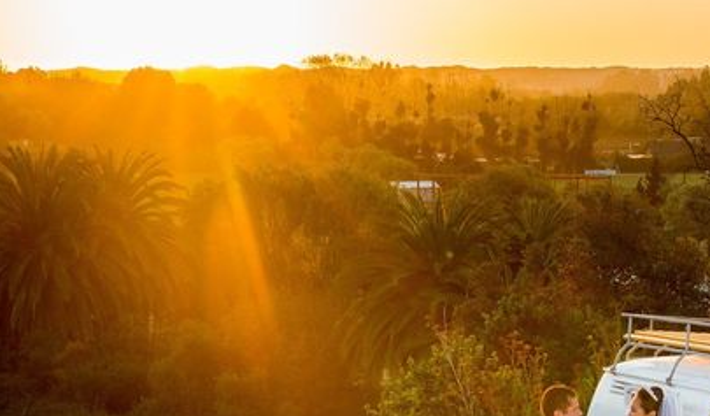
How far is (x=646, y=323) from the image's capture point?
103ft

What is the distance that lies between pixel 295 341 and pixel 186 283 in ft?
18.8

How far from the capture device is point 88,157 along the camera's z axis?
4884 centimetres

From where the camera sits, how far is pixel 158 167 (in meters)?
50.1

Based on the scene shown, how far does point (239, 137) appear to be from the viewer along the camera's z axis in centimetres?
8013

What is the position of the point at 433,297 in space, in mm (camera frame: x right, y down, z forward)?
(2122, 2412, 37660)

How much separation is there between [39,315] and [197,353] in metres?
5.23

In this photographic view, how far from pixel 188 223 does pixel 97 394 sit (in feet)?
33.9

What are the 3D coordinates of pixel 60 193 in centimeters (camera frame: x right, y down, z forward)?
(-930, -42, 4615)

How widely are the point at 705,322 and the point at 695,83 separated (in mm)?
36240

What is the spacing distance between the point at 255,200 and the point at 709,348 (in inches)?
1684

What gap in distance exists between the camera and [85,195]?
46.7m

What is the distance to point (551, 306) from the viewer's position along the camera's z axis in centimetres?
2815

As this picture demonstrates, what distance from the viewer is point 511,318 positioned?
27869mm

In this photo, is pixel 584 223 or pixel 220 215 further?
pixel 220 215

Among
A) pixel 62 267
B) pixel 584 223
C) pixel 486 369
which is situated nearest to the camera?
pixel 486 369

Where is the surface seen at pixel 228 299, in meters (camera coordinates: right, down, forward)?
(-4.40, 3.23, 50.02)

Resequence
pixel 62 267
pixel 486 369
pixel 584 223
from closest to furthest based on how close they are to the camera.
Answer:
pixel 486 369, pixel 584 223, pixel 62 267

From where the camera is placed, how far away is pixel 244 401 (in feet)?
145

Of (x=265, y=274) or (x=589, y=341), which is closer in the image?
(x=589, y=341)

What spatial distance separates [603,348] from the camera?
81.9 feet

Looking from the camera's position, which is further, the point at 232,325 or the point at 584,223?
the point at 232,325

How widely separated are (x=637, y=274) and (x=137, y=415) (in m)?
16.2
